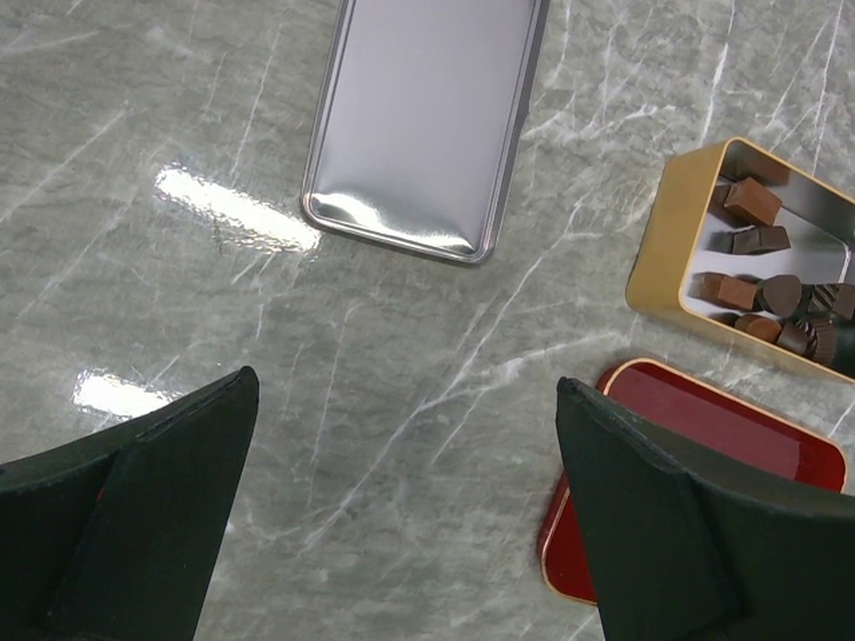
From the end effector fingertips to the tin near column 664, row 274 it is 0.245 metres.
